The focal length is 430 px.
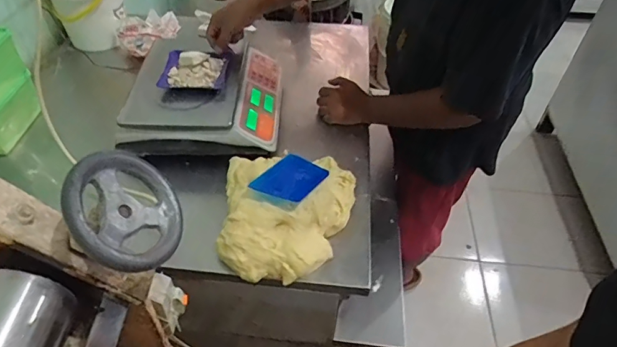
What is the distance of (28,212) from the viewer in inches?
16.78

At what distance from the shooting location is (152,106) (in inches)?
34.16

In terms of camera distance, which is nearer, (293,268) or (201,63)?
(293,268)

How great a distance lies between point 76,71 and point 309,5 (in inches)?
27.76

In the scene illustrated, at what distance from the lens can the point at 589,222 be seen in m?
1.934

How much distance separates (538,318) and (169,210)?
5.302 ft

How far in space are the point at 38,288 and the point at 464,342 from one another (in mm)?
1462

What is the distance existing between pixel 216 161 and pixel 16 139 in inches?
19.13

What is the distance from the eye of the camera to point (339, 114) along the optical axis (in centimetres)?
97.7

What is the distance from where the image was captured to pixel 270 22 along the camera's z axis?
132.7 centimetres

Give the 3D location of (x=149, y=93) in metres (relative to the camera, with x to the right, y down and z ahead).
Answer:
(-0.325, -0.163, 0.873)

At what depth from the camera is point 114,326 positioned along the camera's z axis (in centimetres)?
48.1

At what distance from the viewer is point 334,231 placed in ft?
2.532

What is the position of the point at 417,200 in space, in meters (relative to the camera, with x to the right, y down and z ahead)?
(0.301, 0.075, 1.217)

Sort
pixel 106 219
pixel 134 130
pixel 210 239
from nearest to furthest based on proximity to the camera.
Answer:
pixel 106 219 → pixel 134 130 → pixel 210 239

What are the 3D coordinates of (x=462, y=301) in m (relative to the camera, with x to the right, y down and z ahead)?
(0.578, 0.483, 1.654)

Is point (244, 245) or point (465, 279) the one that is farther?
point (465, 279)

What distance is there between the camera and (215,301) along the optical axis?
848 mm

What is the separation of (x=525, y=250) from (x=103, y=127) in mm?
1736

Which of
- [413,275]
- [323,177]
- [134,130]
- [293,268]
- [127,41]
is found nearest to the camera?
[293,268]

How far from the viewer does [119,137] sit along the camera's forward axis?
0.867m

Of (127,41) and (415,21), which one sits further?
(127,41)

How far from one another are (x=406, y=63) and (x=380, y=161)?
1.517ft
